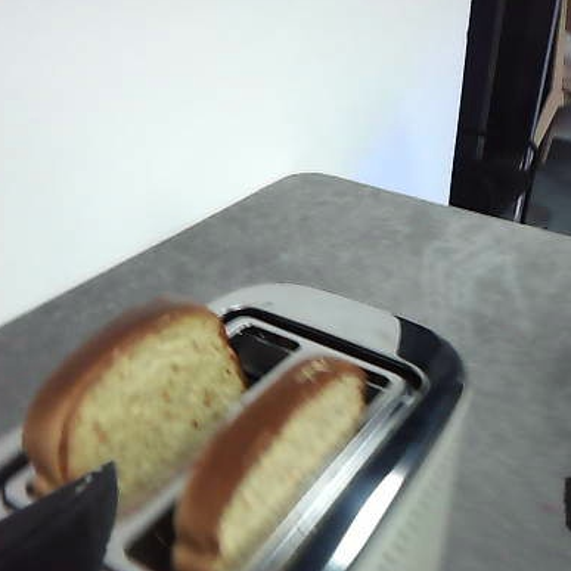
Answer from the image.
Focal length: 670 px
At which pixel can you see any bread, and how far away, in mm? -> column 136, row 406, 283 millimeters
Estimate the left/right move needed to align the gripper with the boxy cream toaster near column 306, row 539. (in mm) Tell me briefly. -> From here, 15 millimeters left.
